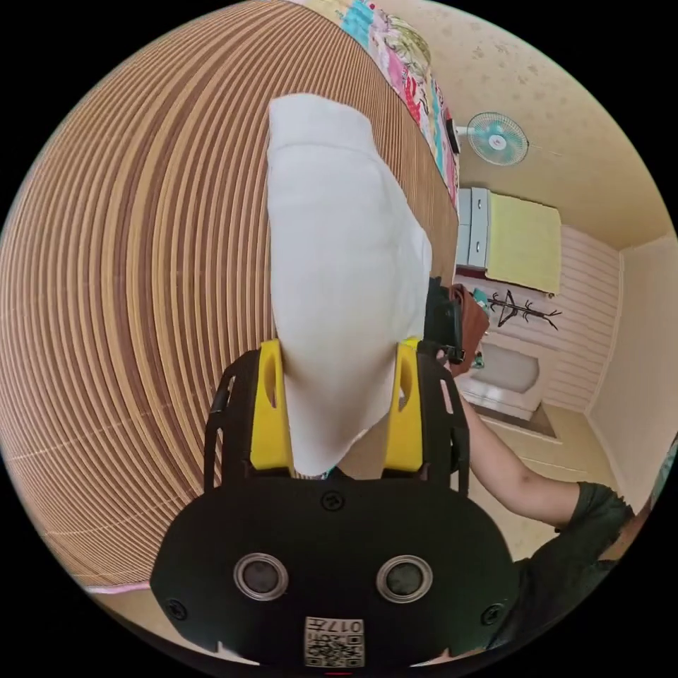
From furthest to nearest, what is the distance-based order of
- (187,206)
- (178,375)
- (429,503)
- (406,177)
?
(406,177)
(178,375)
(187,206)
(429,503)

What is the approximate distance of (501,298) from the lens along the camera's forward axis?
1610 mm

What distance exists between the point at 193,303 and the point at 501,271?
2099 mm

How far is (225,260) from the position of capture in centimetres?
10.8

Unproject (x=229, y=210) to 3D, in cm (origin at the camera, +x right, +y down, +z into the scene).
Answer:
(-7.2, -8.7, 9.7)

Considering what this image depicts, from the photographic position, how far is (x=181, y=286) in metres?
0.09

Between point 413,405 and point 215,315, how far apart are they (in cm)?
12.8

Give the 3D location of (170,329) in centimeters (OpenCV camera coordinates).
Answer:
(-10.3, -1.0, 9.2)

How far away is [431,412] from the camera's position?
79 millimetres

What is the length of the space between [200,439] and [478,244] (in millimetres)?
2028

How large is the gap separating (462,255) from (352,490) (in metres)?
1.94

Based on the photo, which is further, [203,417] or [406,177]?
[406,177]

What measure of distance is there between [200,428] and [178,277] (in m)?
0.11

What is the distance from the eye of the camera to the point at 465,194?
1253 mm

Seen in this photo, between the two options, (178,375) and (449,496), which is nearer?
(449,496)

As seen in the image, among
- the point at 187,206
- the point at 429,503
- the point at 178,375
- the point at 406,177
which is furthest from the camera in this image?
the point at 406,177

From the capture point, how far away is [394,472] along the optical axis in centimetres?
6.1

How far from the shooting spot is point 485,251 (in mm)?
1342

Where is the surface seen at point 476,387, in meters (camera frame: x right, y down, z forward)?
(1.567, 0.476, 1.990)

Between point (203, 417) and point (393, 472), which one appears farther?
point (203, 417)

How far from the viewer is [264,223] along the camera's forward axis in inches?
4.75

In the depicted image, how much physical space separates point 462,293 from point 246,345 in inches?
22.68

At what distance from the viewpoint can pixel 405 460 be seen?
63 mm
